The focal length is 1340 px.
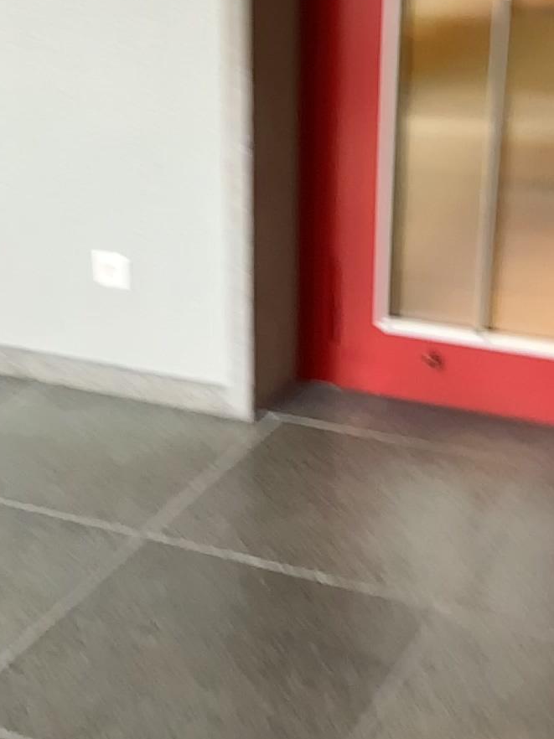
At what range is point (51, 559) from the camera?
281 cm

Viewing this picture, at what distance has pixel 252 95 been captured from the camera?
3.20 metres

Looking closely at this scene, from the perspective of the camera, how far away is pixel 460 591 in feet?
8.87

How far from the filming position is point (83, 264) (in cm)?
355

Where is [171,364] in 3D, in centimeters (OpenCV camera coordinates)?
(-28, -1, 353)

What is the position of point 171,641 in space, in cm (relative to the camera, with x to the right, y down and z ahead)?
(-20, 51, 253)

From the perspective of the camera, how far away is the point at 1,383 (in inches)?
144

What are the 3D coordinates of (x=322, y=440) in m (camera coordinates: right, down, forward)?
(0.11, 0.18, 3.35)

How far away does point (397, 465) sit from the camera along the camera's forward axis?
3.23m

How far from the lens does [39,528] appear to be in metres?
2.93

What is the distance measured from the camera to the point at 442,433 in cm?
339

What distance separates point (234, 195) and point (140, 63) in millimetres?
397

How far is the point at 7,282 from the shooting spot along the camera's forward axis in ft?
12.1
